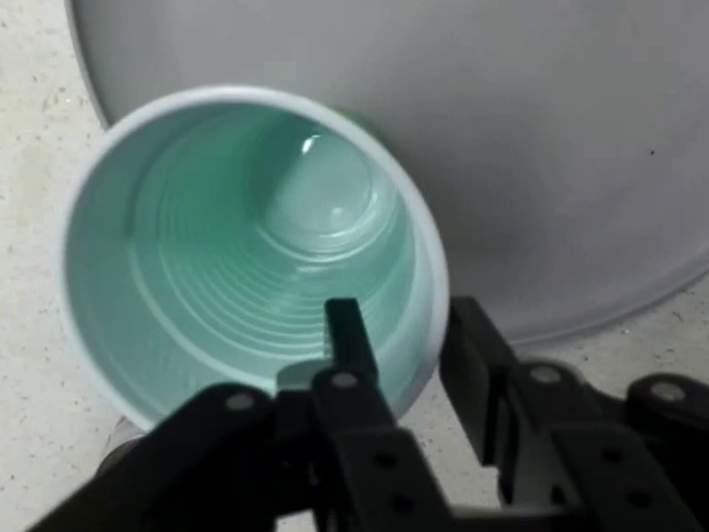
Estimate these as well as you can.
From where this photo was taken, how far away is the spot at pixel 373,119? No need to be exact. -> 26 cm
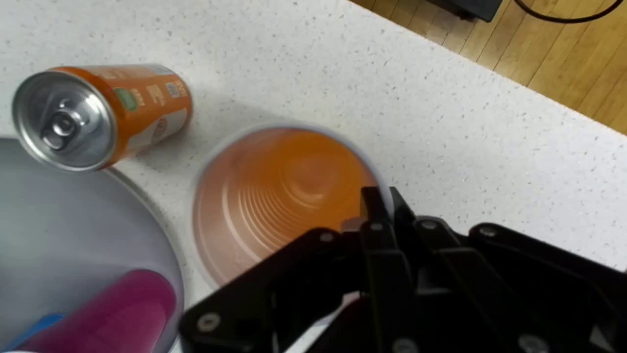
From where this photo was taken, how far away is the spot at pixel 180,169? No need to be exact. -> 30 cm
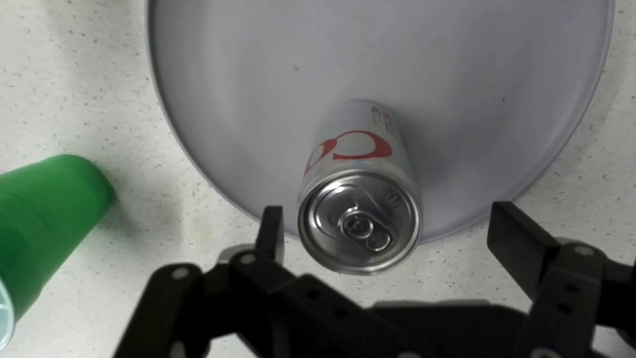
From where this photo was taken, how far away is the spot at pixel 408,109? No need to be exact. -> 24 cm
